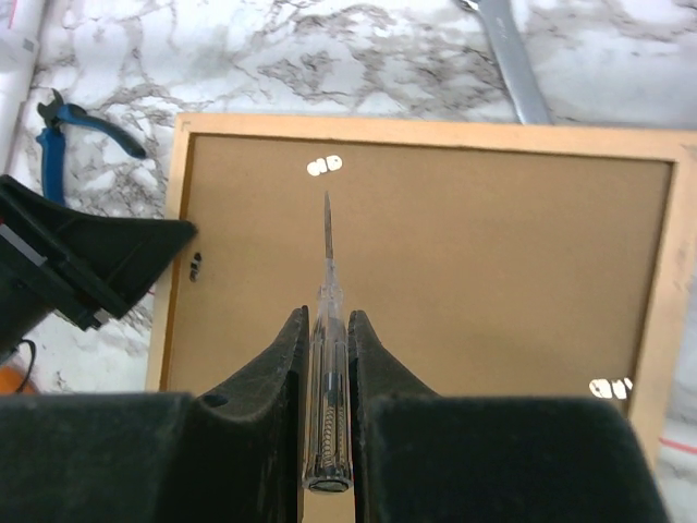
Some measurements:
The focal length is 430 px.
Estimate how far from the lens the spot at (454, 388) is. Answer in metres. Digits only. 0.258
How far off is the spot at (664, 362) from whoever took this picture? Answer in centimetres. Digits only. 21.3
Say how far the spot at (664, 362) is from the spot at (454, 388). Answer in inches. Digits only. 4.3
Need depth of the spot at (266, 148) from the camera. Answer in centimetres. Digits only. 30.0
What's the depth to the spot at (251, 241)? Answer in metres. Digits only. 0.306
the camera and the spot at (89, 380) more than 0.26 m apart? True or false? true
